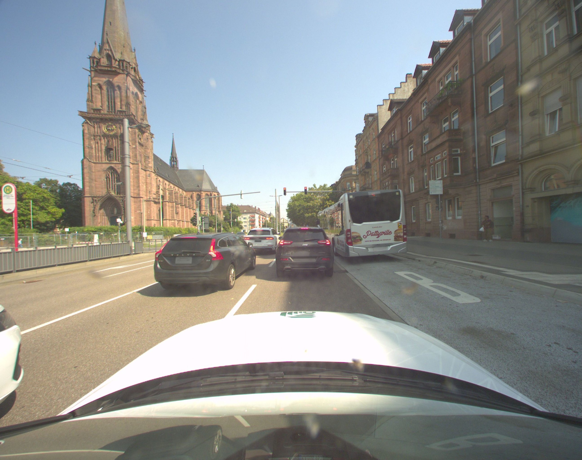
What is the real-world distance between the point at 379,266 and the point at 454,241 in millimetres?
11540

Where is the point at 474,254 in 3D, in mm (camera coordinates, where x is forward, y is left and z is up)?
(9907, -8171, -1165)

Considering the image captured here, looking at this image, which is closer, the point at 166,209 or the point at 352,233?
the point at 352,233

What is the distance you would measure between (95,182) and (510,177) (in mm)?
78838

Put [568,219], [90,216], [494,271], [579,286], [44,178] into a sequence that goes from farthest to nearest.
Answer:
1. [44,178]
2. [90,216]
3. [568,219]
4. [494,271]
5. [579,286]

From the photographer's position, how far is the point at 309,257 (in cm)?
646

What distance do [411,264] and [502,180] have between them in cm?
1195

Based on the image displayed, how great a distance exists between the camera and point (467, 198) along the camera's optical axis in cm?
1684

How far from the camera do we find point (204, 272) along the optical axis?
16.5 feet

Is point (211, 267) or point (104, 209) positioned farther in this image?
point (104, 209)

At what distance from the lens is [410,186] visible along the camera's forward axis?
2610cm

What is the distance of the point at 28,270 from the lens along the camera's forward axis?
8.83 metres

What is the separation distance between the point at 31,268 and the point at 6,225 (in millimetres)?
52169

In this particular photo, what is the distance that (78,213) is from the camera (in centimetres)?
6765

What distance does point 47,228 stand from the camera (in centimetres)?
6340

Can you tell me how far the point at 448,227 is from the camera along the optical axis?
19.3m

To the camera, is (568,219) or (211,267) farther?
(568,219)

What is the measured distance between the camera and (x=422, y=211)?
926 inches

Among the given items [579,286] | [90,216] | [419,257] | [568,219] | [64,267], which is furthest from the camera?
[90,216]

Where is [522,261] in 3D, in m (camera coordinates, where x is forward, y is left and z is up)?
(7.73, -8.09, -1.14)

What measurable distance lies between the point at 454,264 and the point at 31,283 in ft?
46.7

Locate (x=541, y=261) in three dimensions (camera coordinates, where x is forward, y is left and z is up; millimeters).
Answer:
(7415, -8386, -1091)

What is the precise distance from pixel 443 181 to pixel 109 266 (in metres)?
21.6
